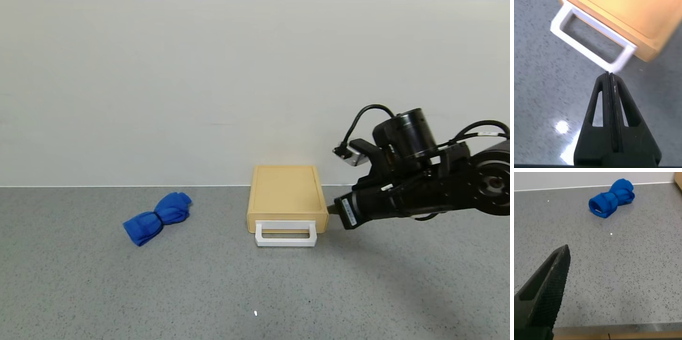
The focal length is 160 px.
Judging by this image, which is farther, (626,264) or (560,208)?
(560,208)

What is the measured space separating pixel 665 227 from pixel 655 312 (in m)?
0.25

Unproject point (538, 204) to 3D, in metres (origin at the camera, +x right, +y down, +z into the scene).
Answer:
(-0.209, -0.181, 0.576)

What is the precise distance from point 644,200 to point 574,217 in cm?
24.5

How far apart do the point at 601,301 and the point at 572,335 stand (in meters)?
0.07

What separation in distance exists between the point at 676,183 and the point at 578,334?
640 mm

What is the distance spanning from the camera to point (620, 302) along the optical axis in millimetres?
277

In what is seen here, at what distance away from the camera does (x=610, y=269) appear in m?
0.33

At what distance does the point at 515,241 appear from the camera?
0.44 metres

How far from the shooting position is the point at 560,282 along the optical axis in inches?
4.01

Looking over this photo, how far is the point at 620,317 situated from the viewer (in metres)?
0.26

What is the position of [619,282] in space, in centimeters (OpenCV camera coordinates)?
(4.4, 5.3, 30.7)

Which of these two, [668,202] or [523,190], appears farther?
[523,190]

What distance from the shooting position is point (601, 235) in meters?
0.42

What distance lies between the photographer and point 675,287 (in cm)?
28.2

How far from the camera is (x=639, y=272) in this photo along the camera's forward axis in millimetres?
316

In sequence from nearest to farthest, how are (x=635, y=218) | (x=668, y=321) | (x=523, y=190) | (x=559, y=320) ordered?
(x=668, y=321), (x=559, y=320), (x=635, y=218), (x=523, y=190)

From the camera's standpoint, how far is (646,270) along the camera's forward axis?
319 mm

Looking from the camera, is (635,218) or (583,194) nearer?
(635,218)

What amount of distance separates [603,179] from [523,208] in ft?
1.03

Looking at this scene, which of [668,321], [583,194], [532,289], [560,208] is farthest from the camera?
[583,194]

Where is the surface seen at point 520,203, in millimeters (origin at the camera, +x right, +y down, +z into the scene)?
(-278, -192, 598)

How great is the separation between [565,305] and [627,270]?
13.9 cm
